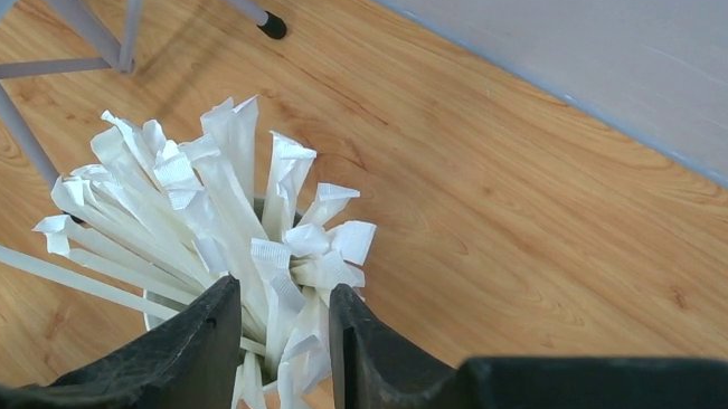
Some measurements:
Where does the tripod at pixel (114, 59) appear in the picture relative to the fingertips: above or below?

above

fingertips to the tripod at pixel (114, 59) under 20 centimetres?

no

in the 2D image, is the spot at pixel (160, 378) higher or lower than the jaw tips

lower

